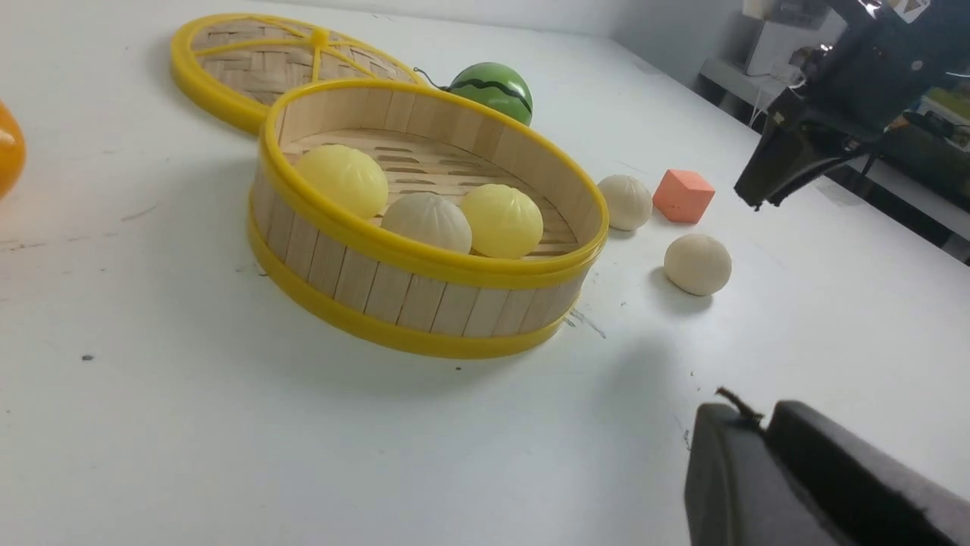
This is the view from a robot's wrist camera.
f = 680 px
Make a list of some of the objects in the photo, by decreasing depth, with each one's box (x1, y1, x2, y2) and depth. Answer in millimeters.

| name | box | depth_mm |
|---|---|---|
| orange block | [652, 169, 715, 224] | 614 |
| woven steamer lid | [171, 14, 424, 134] | 530 |
| yellow bun | [460, 184, 543, 259] | 410 |
| yellow bun | [294, 145, 389, 219] | 386 |
| bamboo steamer basket | [249, 80, 608, 358] | 355 |
| orange round object | [0, 102, 26, 198] | 334 |

